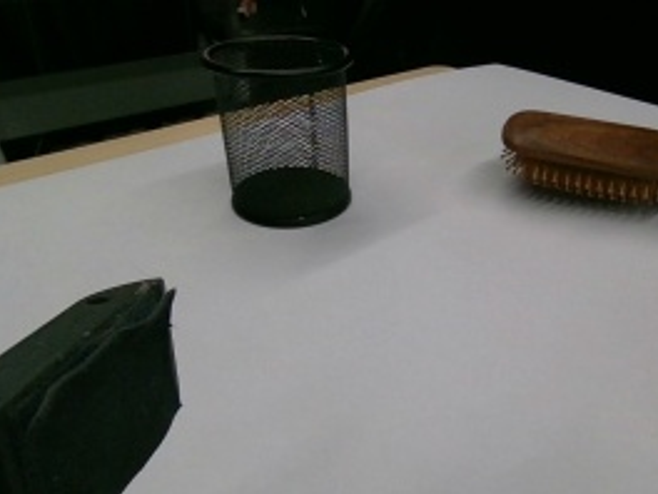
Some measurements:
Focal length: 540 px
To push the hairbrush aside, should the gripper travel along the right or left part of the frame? Right
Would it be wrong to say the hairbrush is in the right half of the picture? No
